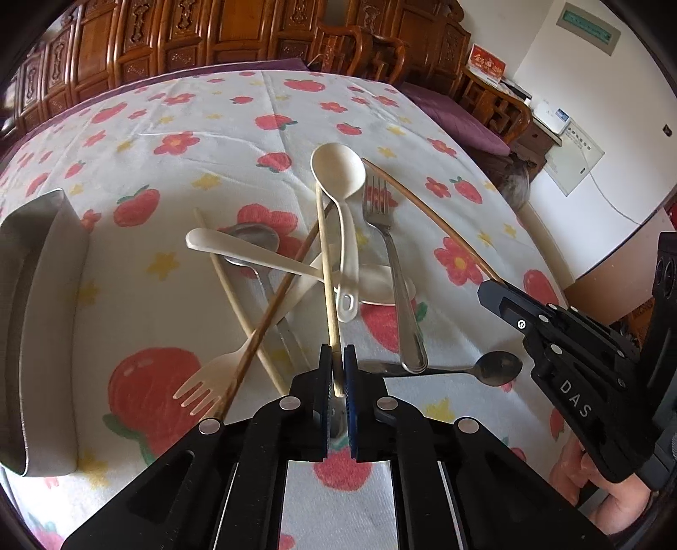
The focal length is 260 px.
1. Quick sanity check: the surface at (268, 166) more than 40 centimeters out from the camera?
No
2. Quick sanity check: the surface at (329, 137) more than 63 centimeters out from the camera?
No
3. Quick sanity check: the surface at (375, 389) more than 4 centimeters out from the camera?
Yes
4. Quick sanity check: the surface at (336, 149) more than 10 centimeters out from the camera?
Yes
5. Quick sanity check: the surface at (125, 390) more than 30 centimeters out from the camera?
No
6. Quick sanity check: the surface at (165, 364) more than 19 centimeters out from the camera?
No
